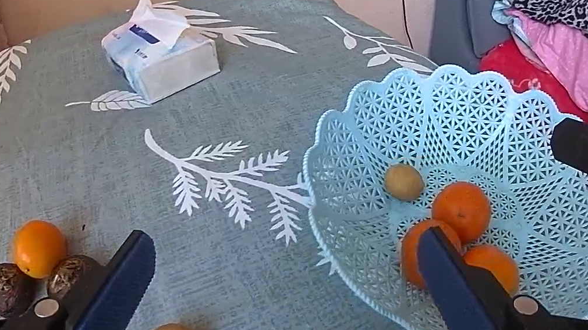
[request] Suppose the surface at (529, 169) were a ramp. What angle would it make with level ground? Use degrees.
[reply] 43
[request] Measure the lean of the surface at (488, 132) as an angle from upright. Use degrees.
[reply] 43
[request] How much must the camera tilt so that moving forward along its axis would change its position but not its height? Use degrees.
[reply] 45
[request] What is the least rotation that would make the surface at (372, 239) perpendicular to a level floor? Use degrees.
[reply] 61
